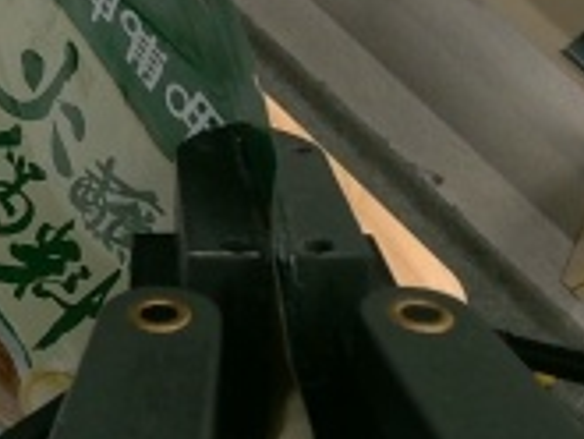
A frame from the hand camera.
[request] As seen in the photo, which lies farther from the camera: the pouch seen at (30, 125) or point (437, 246)? Not visible? Then just say "unknown".
[reply] point (437, 246)
[request] What is the distance between point (415, 355) and point (557, 118), measured point to point, in meters?
[reply] 2.05 m
[request] distance camera point (578, 355)
I need it in meters.
[reply] 1.34 m
